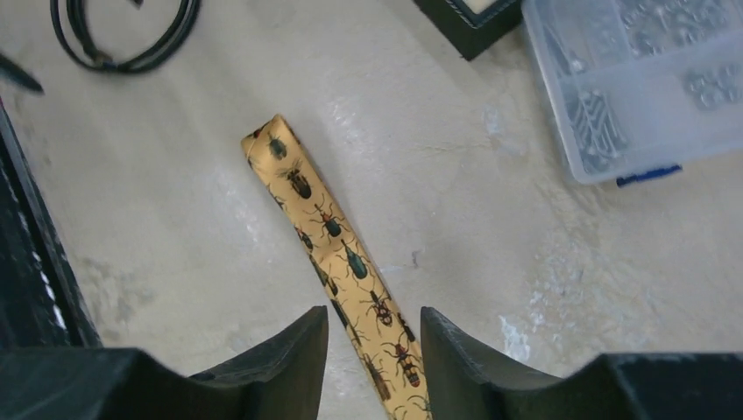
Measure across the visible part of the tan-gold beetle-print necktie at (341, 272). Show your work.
Physical size ≈ 4.0 cm
Opposite edges: (322, 284), (368, 258)
Apparent size = sqrt((368 - 322)^2 + (284 - 258)^2) = 53 px
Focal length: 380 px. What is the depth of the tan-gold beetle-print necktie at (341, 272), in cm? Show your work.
Distance = focal length * physical size / apparent size = 380 * 4.0 / 53 = 28.7 cm
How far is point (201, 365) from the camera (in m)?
0.29
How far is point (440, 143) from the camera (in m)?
0.28
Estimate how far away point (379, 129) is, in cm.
29.3
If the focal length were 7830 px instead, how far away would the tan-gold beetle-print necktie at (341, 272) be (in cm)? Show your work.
Distance = focal length * physical size / apparent size = 7830 * 4.0 / 53 = 590.9 cm
